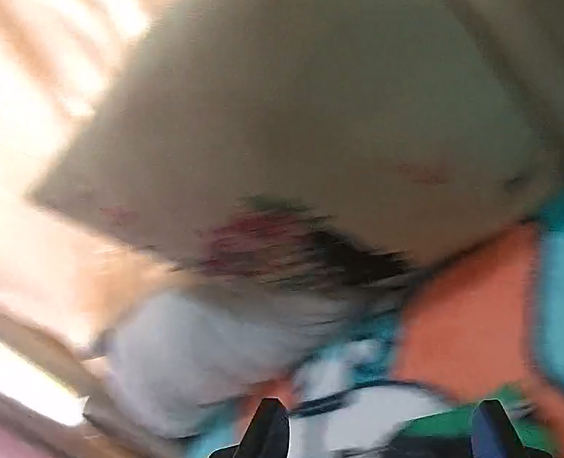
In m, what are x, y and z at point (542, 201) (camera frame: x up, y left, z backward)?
(0.024, -0.184, -0.285)

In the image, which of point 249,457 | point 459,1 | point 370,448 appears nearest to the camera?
point 249,457

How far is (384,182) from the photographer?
26.6cm

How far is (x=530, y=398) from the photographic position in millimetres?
202

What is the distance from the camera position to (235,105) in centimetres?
23.2

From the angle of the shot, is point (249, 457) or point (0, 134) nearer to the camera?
point (249, 457)

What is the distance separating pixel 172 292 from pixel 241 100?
299mm

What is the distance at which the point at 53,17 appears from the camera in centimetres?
39.5

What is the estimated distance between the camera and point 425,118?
0.780 ft

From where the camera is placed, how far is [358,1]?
0.630ft

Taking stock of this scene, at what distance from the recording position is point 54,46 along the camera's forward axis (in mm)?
412

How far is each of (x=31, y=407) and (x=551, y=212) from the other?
161.2 centimetres

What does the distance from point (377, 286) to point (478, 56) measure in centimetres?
21.5

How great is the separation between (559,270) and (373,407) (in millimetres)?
171

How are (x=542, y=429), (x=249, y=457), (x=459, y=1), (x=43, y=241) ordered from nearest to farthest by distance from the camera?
(x=249, y=457) < (x=542, y=429) < (x=459, y=1) < (x=43, y=241)

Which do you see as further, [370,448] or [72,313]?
[72,313]

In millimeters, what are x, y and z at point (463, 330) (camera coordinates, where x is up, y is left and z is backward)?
(-67, -120, -278)

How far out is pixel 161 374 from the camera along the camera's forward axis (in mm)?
489

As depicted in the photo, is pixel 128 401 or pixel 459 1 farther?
pixel 128 401

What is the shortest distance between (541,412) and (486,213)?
0.15 m

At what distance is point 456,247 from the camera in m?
0.31

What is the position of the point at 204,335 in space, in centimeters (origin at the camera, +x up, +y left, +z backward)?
(-10.6, 8.1, -45.1)

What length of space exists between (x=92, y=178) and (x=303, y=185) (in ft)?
0.55
